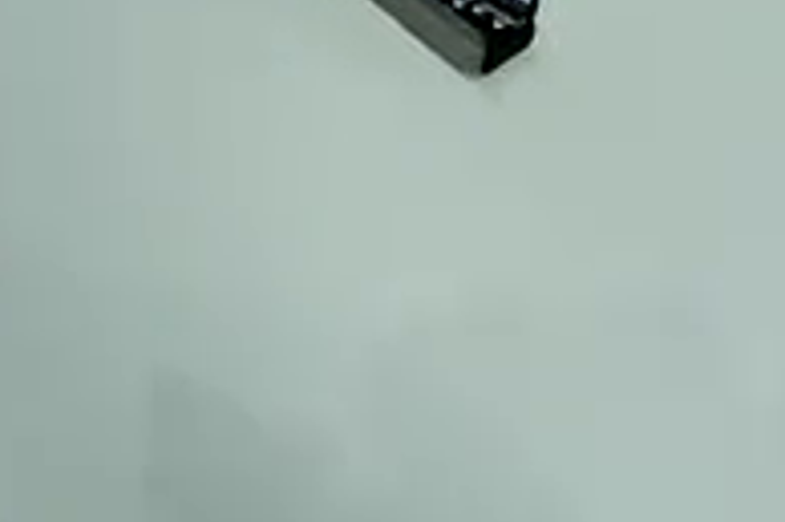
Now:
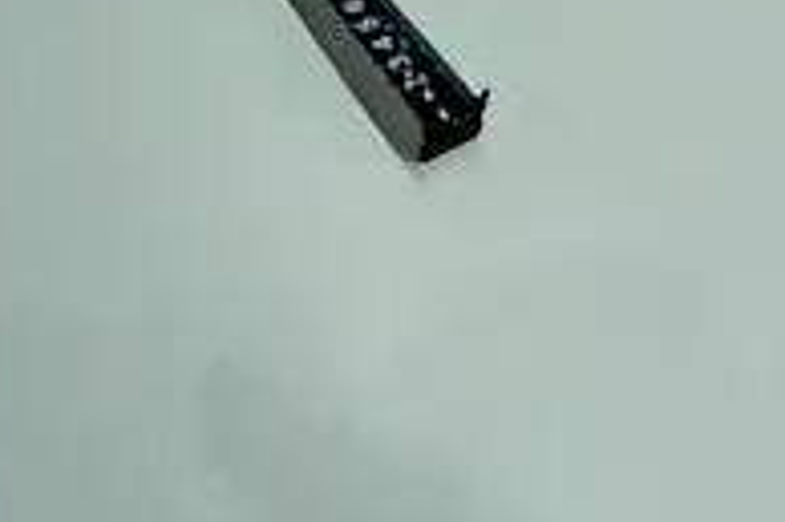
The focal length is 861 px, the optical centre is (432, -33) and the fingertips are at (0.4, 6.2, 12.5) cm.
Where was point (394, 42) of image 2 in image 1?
out of view
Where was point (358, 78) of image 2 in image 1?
[401, 8]
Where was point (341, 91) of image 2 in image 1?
[385, 22]
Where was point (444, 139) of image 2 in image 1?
[504, 48]
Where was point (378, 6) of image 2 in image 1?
out of view
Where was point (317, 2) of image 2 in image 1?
out of view
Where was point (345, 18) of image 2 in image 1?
out of view
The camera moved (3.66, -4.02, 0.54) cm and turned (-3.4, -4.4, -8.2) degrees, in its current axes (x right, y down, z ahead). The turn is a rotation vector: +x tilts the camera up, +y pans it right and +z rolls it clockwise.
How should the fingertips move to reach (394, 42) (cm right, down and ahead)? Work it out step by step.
Same point in image 1: out of view, so can't triangulate
Depth by eye ≈ 28.9 cm
Right of the camera = (x - centre x) · depth / focal length = (394 - 432) · 28.9 / 861 = -1.3 cm
Down from the camera = (y - centre y) · depth / focal length = (42 - (-33)) · 28.9 / 861 = 2.5 cm
From the fingertips = (right, down, depth) - fingertips = (-1.3, 2.5, 28.9) - (0.4, 6.2, 12.5) = (-1.7, -3.7, 16.4) cm
Between the fingers? no
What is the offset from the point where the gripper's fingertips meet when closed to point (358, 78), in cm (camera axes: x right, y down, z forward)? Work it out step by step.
Same point in image 1: (401, 8)
Lens distortion: small
With the camera's turn undone = (401, 8) rotated by (3.4, 4.4, 8.2) degrees = (465, -43)
Disparity in y = -43 - 78 = -121 px
Pixels from centre = -43 - (-33) = -10 px
Depth = (focal length · move down - pixels from centre · move ahead) / disparity = (861 · (-4.02) - (-10) · 0.54) / (-121) = (-3461.22 - (-5.4)) / (-121) = -3455.82 / (-121) = 28.6 cm
Right of the camera = (x - centre x) · depth / focal length = (358 - 432) · 28.6 / 861 = -2.5 cm
Down from the camera = (y - centre y) · depth / focal length = (78 - (-33)) · 28.6 / 861 = 3.7 cm
From the fingertips = (right, down, depth) - fingertips = (-2.5, 3.7, 28.6) - (0.4, 6.2, 12.5) = (-2.9, -2.5, 16.1) cm
Between the fingers? no
